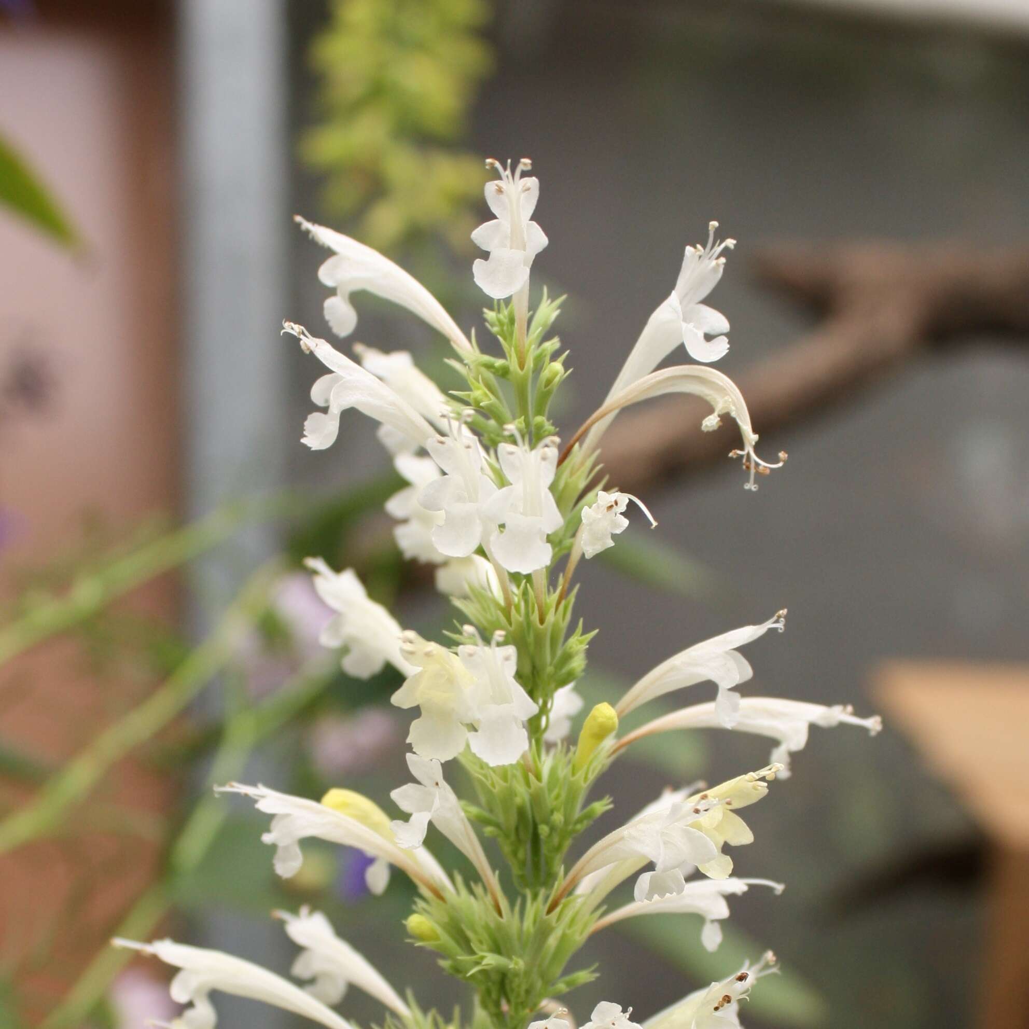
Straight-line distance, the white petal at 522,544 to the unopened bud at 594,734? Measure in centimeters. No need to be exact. Close to 3 centimeters.
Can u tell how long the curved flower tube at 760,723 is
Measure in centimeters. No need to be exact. I'd put the curved flower tube at 760,723 at 3 centimeters.
